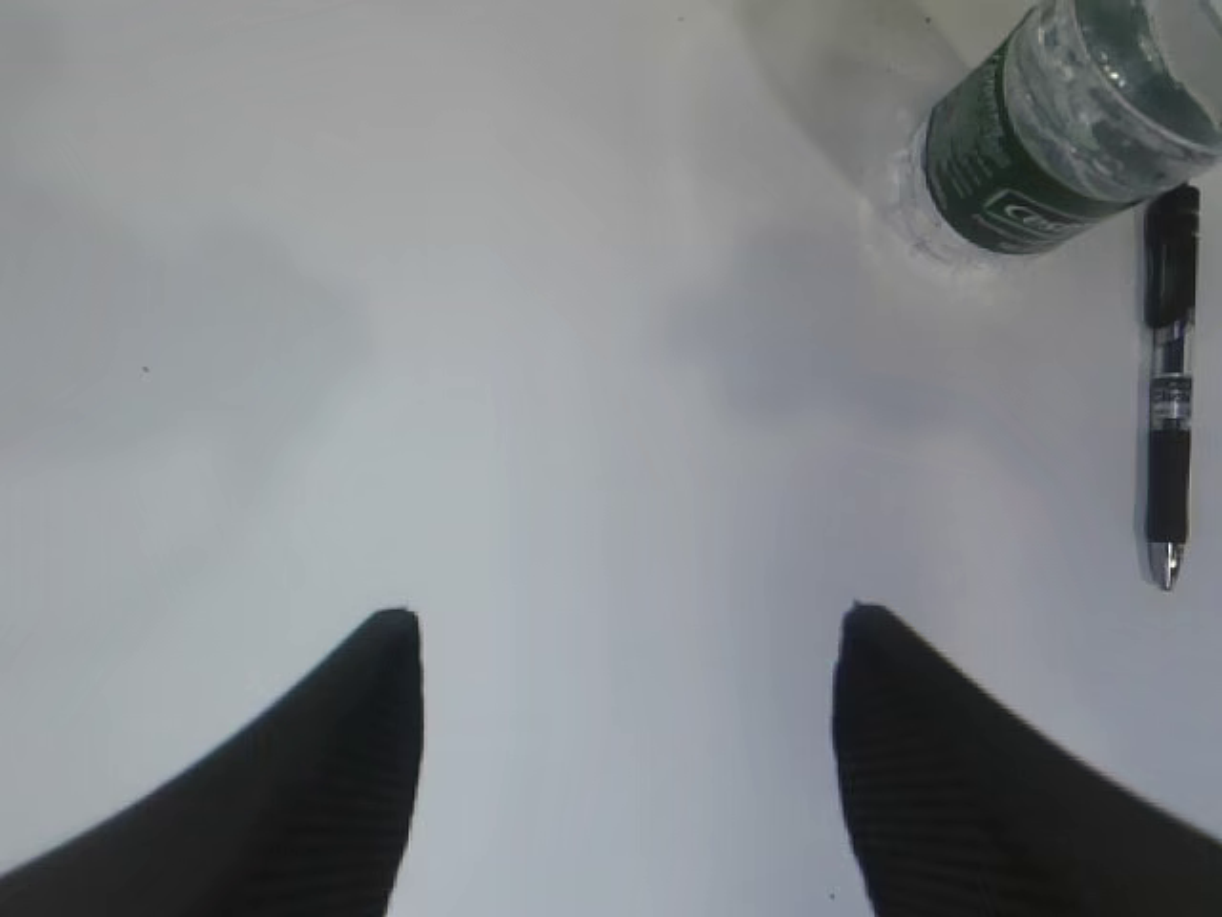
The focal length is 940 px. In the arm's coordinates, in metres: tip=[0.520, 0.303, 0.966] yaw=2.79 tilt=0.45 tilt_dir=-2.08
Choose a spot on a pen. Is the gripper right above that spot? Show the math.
Pen: pixel (1173, 218)
Going straight down, the gripper lands at: (576, 570)
Gap right in the image ≈ 0.205 m
Gap up in the image ≈ 0.122 m
Image right, in the arm's axes = (cos(yaw), sin(yaw)) = (cos(2.79), sin(2.79)) = (-0.939, 0.344)
Image up, in the arm's axes = (-sin(yaw), cos(yaw)) = (-0.344, -0.939)
Move = gap right · image right + gap up · image up = 0.205 · (-0.939, 0.344) + 0.122 · (-0.344, -0.939) = (-0.234, -0.044) m
New position = tip + move = (0.520, 0.303) + (-0.234, -0.044) = (0.286, 0.259) m
Length of the move = √((-0.234)² + (-0.044)²) = 0.238 m
Lined up (within 0.02 m)? 0.238 ≥ 0.02, so no
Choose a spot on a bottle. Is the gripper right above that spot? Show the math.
Bottle: pixel (1089, 115)
Going straight down, the gripper lands at: (576, 570)
Gap right in the image ≈ 0.118 m
Gap up in the image ≈ 0.116 m
Image right, in the arm's axes = (cos(yaw), sin(yaw)) = (cos(2.79), sin(2.79)) = (-0.939, 0.344)
Image up, in the arm's axes = (-sin(yaw), cos(yaw)) = (-0.344, -0.939)
Move = gap right · image right + gap up · image up = 0.118 · (-0.939, 0.344) + 0.116 · (-0.344, -0.939) = (-0.151, -0.068) m
New position = tip + move = (0.520, 0.303) + (-0.151, -0.068) = (0.369, 0.235) m
Length of the move = √((-0.151)² + (-0.068)²) = 0.166 m
Lined up (within 0.02 m)? 0.166 ≥ 0.02, so no
